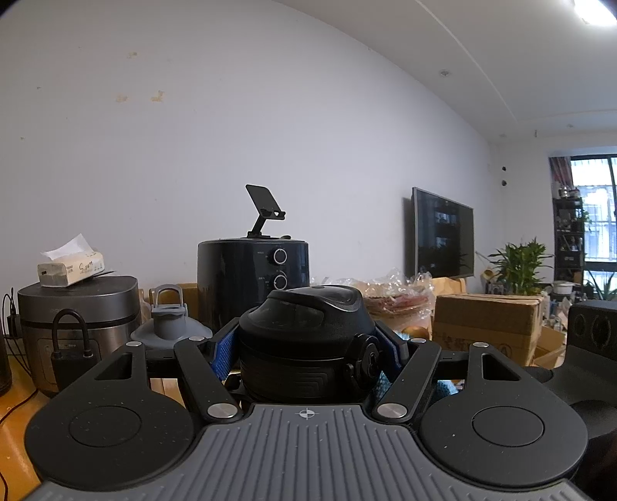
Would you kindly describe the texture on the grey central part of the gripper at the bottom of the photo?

It has a ribbed surface with parallel ridges running along it.

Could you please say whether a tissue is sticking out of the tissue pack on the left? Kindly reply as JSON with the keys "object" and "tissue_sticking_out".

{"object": "tissue pack", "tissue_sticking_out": true}

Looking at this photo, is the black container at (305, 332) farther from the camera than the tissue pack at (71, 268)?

no

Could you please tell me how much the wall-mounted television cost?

I'm afraid the photo can't show what the television cost.

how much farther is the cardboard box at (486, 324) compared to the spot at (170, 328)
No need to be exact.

242 millimeters

